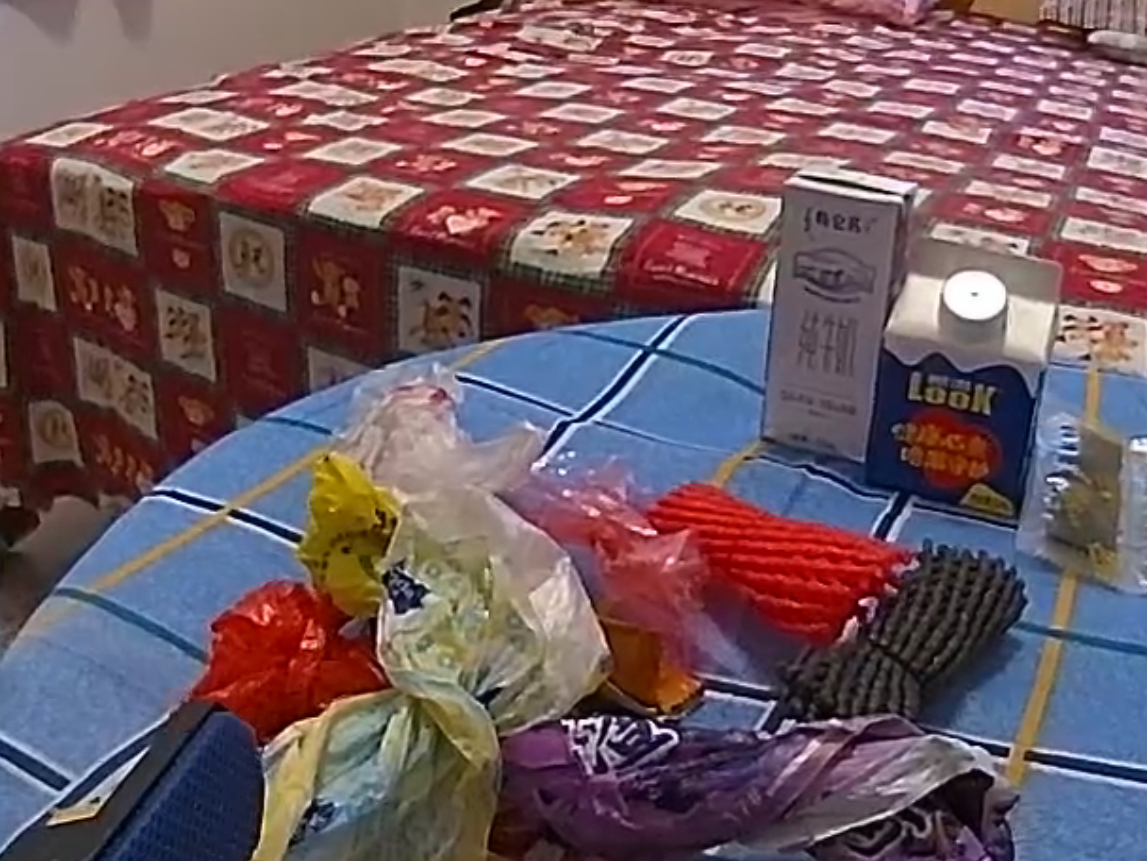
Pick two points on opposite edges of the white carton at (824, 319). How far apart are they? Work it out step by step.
Actual size ≈ 5.4 cm
Endpoints: (768, 310), (883, 330)
Apparent size = √((883 − 768)² + (330 − 310)²) = 117 px
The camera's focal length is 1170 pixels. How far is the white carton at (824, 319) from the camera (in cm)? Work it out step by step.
Distance from the camera = focal length × actual size ÷ apparent size = 1170 × 5.4 ÷ 117 = 54.0 cm
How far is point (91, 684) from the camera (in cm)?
33.3
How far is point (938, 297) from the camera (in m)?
0.512
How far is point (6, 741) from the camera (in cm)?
30.2
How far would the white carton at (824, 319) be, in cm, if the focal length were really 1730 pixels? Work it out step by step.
Distance from the camera = focal length × actual size ÷ apparent size = 1730 × 5.4 ÷ 117 = 79.8 cm
